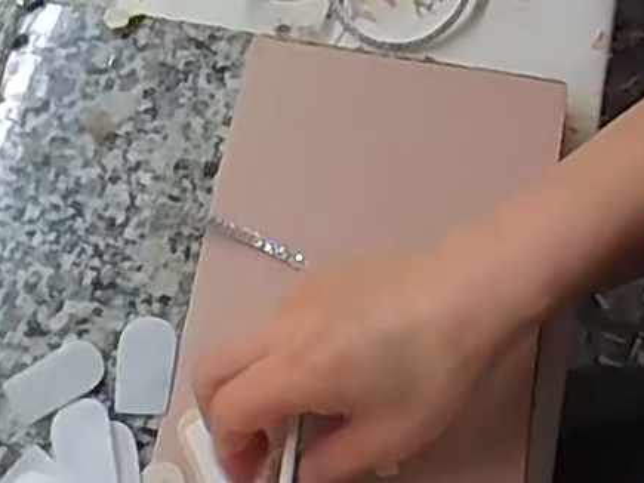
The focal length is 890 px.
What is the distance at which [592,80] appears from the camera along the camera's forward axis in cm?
47.1

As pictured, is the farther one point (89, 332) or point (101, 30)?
point (101, 30)

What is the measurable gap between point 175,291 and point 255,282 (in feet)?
0.128

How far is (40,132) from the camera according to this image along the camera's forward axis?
0.435 meters

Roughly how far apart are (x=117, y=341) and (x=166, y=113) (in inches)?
4.57

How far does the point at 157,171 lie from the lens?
42.9 cm

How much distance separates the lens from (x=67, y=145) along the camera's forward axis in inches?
17.05

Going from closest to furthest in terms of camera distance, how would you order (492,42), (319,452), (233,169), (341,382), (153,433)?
(341,382)
(319,452)
(153,433)
(233,169)
(492,42)

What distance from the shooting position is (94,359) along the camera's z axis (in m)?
0.397

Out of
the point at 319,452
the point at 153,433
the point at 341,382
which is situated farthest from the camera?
the point at 153,433

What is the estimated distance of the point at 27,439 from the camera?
38.5 cm

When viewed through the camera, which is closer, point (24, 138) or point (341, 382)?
point (341, 382)

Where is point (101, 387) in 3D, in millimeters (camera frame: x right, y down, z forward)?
(-98, 64, 393)

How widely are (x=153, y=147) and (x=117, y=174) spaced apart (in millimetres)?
22

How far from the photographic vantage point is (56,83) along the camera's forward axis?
443 mm

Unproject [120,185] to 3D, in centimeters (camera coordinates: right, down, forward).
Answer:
(-9.7, -2.7, 42.6)

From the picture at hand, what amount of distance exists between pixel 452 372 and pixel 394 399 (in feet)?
0.075

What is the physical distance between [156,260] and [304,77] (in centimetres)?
11.8

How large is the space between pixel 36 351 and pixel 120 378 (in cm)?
4.1

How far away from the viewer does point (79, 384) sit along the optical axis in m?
0.393

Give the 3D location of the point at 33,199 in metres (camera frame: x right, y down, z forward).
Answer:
(-0.138, -0.020, 0.423)

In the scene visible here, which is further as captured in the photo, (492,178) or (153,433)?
(492,178)

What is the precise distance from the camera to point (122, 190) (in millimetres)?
425
